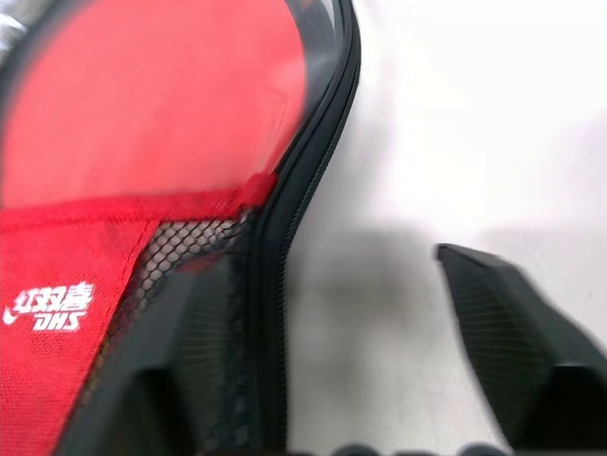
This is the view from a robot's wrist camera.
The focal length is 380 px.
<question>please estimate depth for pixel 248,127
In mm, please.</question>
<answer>142 mm or so.</answer>
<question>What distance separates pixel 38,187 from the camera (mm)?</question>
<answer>Estimated at 165 mm.</answer>
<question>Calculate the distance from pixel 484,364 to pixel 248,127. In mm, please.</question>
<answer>It's about 109 mm.</answer>
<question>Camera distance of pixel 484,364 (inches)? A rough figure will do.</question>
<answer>Estimated at 3 in.</answer>
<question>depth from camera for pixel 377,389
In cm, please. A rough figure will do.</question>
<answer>It's about 12 cm away.</answer>
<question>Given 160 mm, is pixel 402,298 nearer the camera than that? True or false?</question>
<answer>true</answer>
